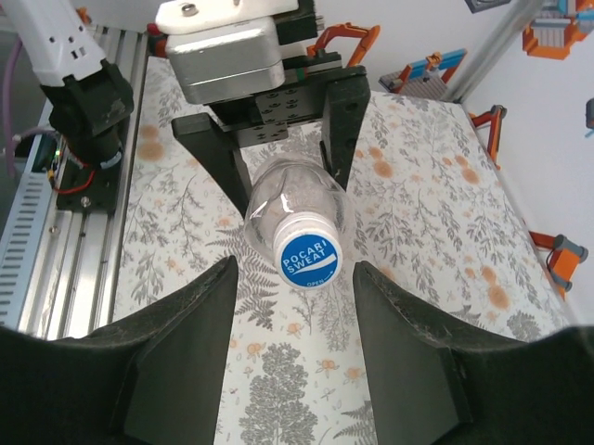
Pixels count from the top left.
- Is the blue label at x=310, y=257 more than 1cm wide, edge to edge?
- Yes.
